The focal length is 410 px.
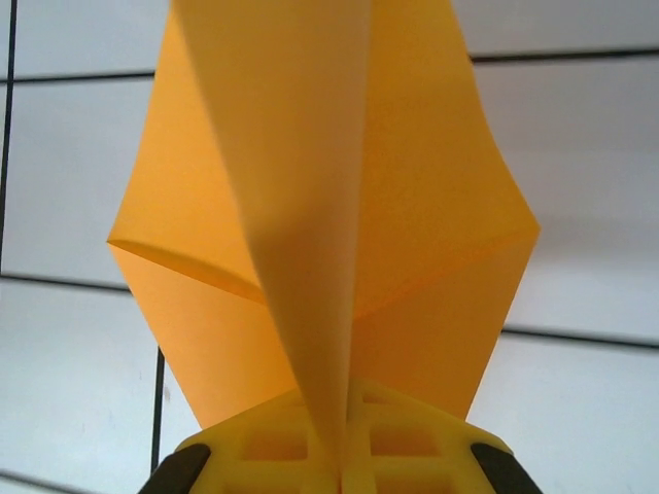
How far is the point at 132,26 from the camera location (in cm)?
18.8

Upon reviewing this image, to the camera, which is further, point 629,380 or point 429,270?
point 629,380

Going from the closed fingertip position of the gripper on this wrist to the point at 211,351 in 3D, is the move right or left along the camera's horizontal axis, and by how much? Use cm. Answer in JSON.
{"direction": "left", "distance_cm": 3.0}

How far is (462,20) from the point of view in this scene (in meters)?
0.152

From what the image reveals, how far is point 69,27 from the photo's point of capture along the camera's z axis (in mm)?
197

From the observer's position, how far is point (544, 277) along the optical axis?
0.474 ft

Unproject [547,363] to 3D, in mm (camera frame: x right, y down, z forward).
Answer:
(78, 40, 144)

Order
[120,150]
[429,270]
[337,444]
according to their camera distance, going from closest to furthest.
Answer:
[337,444] < [429,270] < [120,150]

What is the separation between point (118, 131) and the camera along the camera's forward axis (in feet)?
0.621

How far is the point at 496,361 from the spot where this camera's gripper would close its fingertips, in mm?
81

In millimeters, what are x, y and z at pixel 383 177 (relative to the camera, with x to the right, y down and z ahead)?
(12, -16, 90)

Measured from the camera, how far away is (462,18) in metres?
0.152

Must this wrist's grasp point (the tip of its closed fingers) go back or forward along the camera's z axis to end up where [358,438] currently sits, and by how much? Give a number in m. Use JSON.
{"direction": "back", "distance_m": 0.028}

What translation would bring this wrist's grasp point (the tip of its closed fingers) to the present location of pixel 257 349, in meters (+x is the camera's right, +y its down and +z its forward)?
(-0.018, -0.012, -0.001)

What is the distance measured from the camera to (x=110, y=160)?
0.190 m

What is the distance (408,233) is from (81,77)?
0.191 m

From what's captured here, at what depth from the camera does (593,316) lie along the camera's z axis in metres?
0.140

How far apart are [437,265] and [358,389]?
32 millimetres

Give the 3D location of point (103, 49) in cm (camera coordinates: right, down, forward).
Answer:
(-10.8, -9.6, 19.2)

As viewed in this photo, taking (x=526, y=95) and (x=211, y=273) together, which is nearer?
(x=211, y=273)

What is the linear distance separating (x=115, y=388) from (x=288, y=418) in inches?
6.02

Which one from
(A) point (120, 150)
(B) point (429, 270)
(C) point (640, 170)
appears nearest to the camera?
(B) point (429, 270)

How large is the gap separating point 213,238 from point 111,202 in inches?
5.02

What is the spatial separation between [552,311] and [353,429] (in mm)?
108

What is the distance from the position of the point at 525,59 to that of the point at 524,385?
0.119 meters

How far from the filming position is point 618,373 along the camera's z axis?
0.139 meters
